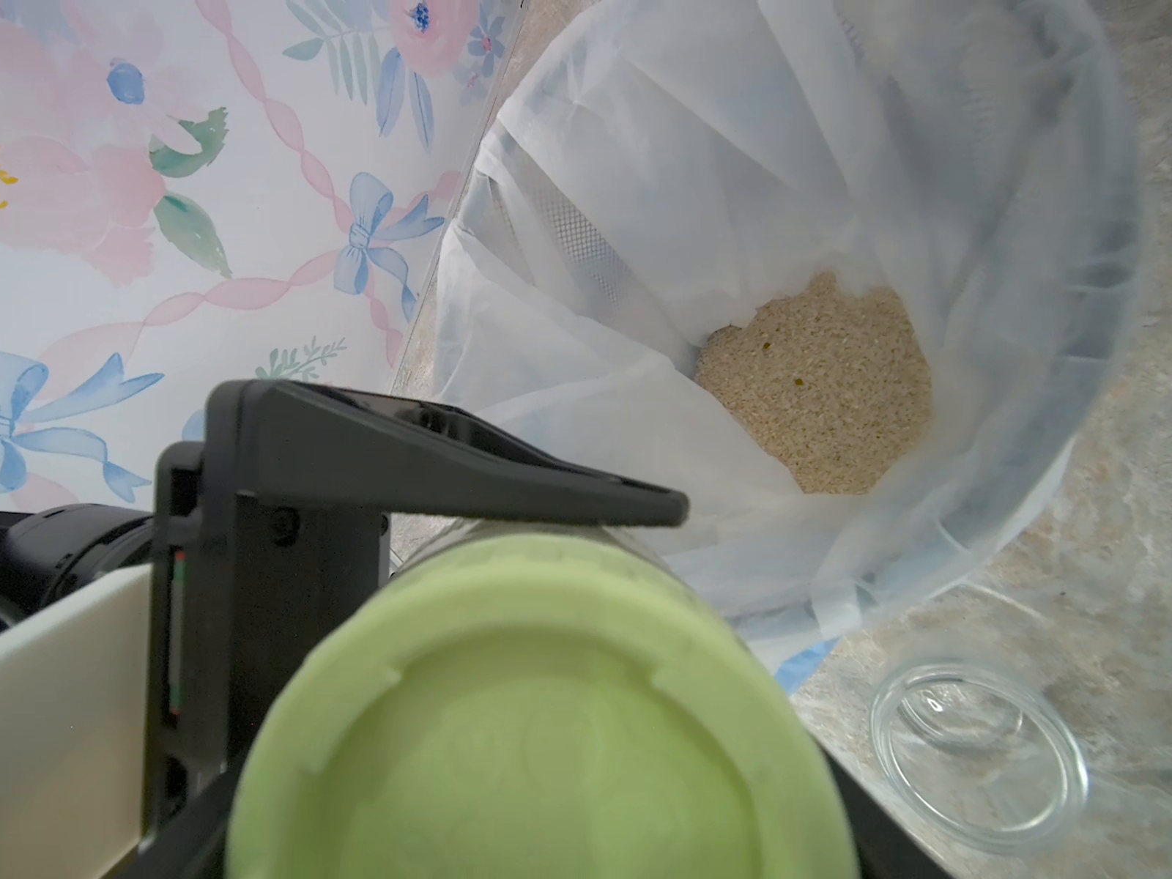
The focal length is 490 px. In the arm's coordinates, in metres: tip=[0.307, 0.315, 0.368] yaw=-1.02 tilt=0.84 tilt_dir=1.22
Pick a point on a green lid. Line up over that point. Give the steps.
Green lid: pixel (533, 731)
Spot straight below the gripper: (803, 576)
Offset right in the picture ≈ 0.020 m (as if seen from straight overhead; perspective puts the point's pixel left of the landing spot)
Offset up in the picture ≈ 0.011 m (as if seen from straight overhead; perspective puts the point's pixel below the landing spot)
Picture right, in the arm's axes = (cos(yaw), sin(yaw)) = (cos(-1.02), sin(-1.02)) = (0.523, -0.852)
Picture up, in the arm's axes = (-sin(yaw), cos(yaw)) = (0.852, 0.523)
Move = offset right × picture right + offset up × picture up = 0.020 × (0.523, -0.852) + 0.011 × (0.852, 0.523) = (0.020, -0.011) m
New position = tip + move = (0.307, 0.315) + (0.020, -0.011) = (0.327, 0.304) m
Length of the move = √(0.020² + (-0.011)²) = 0.023 m
Lined up to begin with (within 0.02 m)? 0.023 ≥ 0.02, so no
